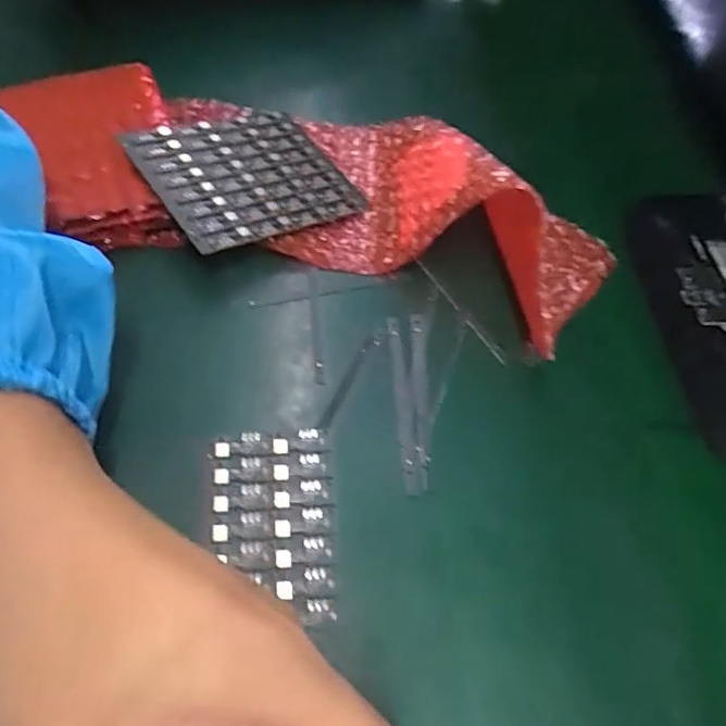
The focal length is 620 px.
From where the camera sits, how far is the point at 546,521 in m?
0.266

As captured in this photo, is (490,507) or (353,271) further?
(353,271)

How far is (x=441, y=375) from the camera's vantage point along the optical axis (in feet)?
0.970

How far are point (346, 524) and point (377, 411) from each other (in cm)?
5.4

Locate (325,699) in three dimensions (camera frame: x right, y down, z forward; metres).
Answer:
(-0.010, 0.093, 0.171)

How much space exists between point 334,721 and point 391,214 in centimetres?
25.0

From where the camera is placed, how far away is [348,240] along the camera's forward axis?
1.105 feet

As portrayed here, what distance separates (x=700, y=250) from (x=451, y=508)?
0.204 meters

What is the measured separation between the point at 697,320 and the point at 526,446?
11.4 centimetres

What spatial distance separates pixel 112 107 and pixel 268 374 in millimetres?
191

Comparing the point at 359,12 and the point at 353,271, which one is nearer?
the point at 353,271

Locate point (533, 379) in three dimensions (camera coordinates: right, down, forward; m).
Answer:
(0.084, 0.008, 0.303)

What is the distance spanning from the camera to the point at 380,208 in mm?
349

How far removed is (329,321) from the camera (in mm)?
312

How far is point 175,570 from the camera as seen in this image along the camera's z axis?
0.174 meters

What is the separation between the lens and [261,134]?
36.7cm

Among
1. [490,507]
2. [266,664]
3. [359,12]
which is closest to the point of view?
[266,664]

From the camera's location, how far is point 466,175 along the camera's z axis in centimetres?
29.5

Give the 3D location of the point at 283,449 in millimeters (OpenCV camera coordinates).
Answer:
(-35, 38, 270)

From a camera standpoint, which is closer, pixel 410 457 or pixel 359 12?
pixel 410 457

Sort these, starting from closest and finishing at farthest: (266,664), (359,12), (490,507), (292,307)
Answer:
1. (266,664)
2. (490,507)
3. (292,307)
4. (359,12)

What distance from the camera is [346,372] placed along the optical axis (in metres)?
0.295

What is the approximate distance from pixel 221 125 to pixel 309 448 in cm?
21.0
